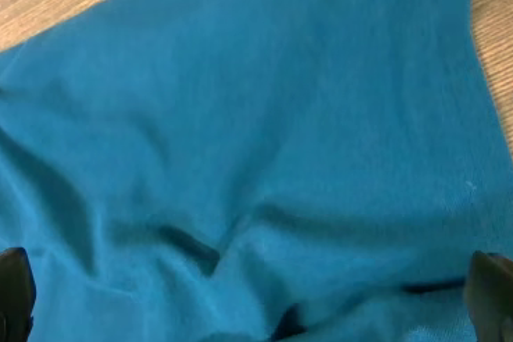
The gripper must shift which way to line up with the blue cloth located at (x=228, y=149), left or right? left
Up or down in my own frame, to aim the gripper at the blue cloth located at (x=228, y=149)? down
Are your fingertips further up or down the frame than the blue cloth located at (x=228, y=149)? down
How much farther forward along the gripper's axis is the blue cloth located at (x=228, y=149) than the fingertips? 168mm
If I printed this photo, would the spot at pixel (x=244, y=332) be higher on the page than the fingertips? no
